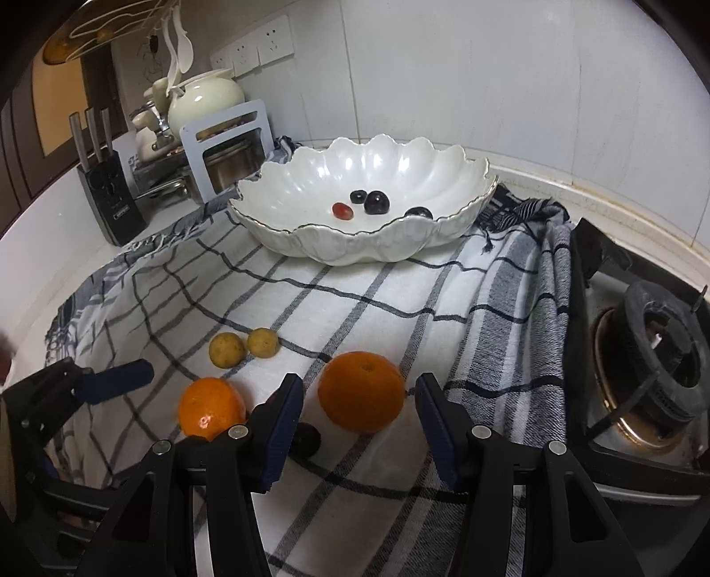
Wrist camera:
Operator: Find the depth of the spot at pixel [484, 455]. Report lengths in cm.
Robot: Depth: 6.3 centimeters.
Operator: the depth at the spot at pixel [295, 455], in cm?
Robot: 13.4 centimeters or so.
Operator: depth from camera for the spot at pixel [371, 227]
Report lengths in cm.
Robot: Close to 28.0 centimeters.
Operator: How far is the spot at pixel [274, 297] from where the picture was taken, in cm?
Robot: The depth is 23.2 centimeters.
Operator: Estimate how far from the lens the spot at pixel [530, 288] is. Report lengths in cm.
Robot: The depth is 19.1 centimeters.
